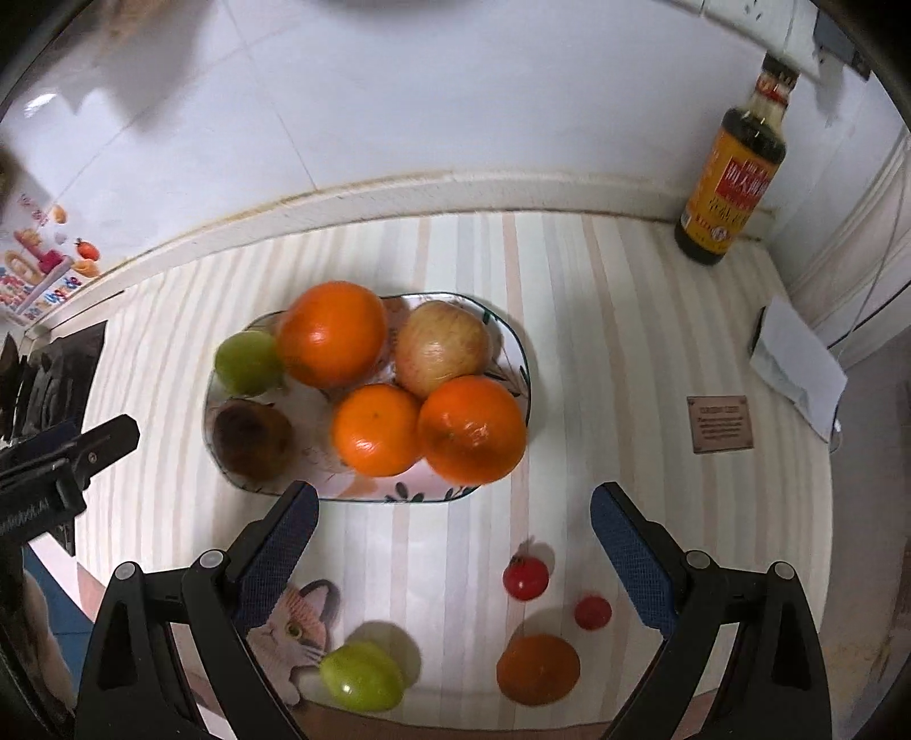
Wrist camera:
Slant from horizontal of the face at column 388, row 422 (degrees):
16 deg
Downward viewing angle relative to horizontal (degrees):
67 deg
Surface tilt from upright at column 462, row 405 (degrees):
77 deg
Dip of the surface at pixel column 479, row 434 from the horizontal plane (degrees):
16 deg
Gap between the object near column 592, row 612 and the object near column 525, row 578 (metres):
0.03 metres
